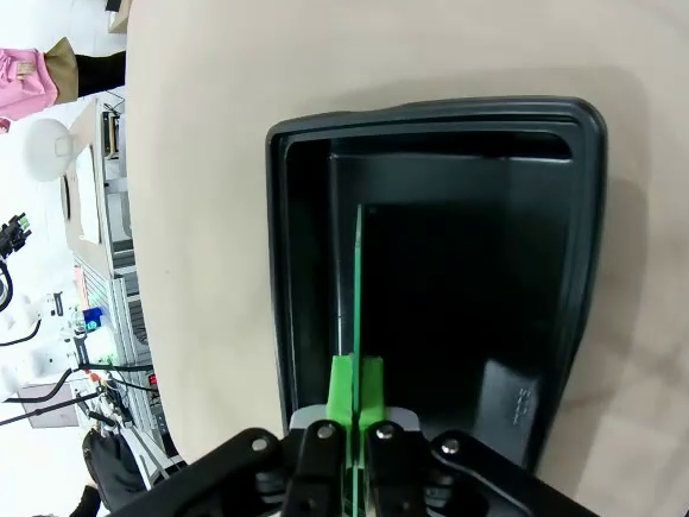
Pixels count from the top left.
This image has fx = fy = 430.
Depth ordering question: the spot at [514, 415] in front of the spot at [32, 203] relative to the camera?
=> Yes
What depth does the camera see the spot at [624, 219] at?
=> Approx. 11.1 centimetres
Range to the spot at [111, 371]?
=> Approx. 133.4 centimetres
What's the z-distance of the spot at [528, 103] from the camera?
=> Approx. 10.0 centimetres
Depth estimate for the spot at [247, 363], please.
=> Approx. 30.0 centimetres
